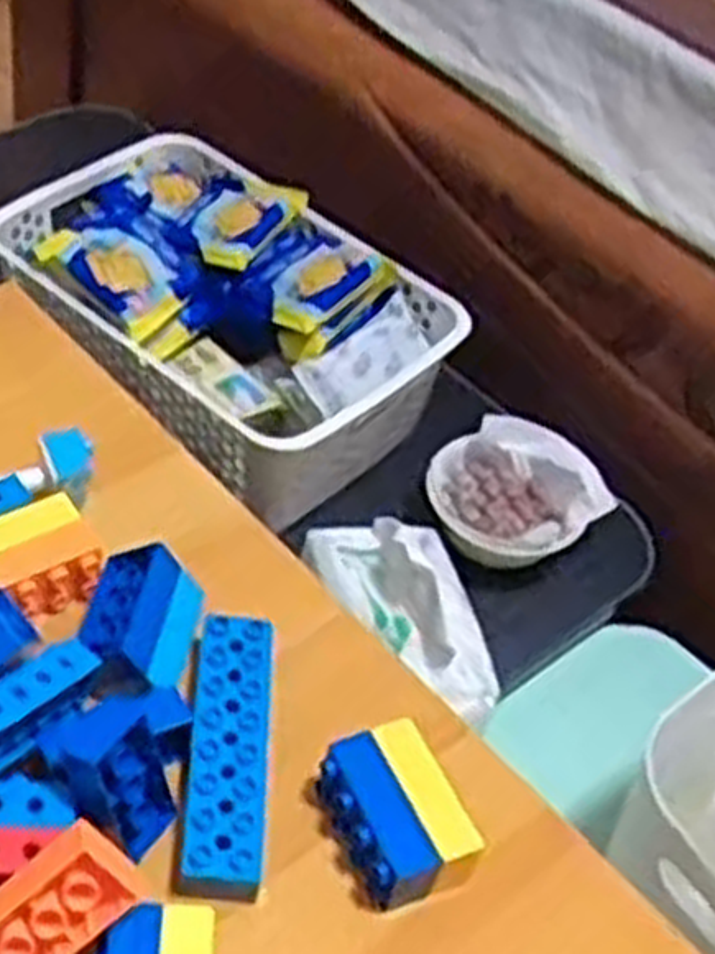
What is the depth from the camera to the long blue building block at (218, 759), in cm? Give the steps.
Edge pixels: (244, 616), (218, 898)
Real size across the line of sight ≈ 12.0 cm
Size in pixels = √((244 − 218)² + (898 − 616)²) = 283 px
Focal length ≈ 1310 px
Depth = focal length × real size ÷ size in pixels = 1310 × 12.0 ÷ 283 = 55.5 cm
